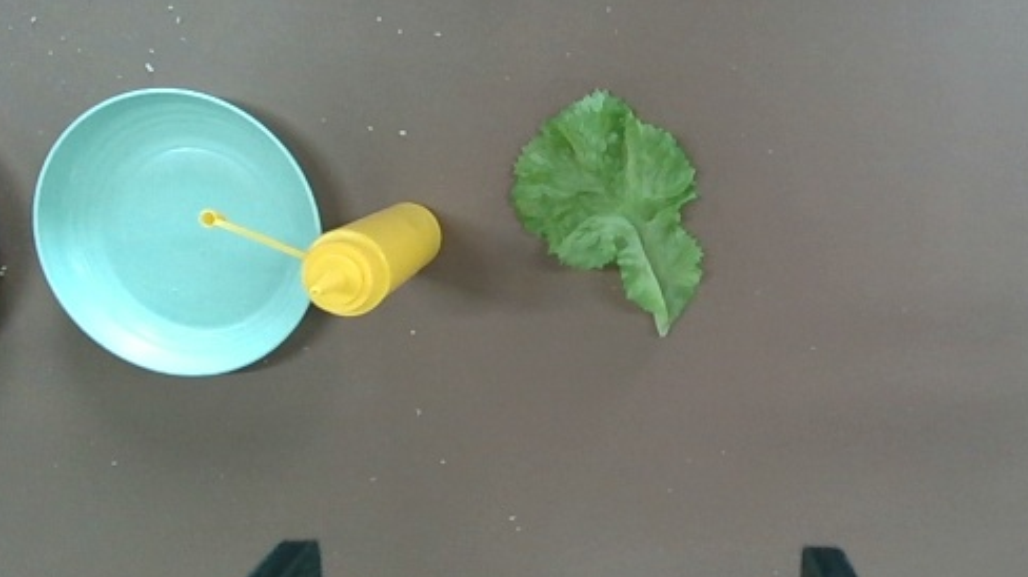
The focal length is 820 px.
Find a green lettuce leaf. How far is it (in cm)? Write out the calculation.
Position in the image: (605, 182)
Endpoints: (534, 137), (700, 260)
Apparent size = √((700 - 534)² + (260 - 137)²) = 207 px
Actual size ≈ 14.2 cm
Depth = focal length × actual size / apparent size = 820 × 14.2 / 207 = 56.3 cm
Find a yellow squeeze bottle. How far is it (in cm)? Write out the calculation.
Position in the image: (361, 260)
Endpoints: (358, 221), (387, 294)
Apparent size = √((387 - 358)² + (294 - 221)²) = 79 px
Actual size ≈ 4.3 cm
Depth = focal length × actual size / apparent size = 820 × 4.3 / 79 = 44.6 cm
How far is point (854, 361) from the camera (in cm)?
58.8
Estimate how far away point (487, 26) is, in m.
0.548
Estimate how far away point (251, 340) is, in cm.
57.2
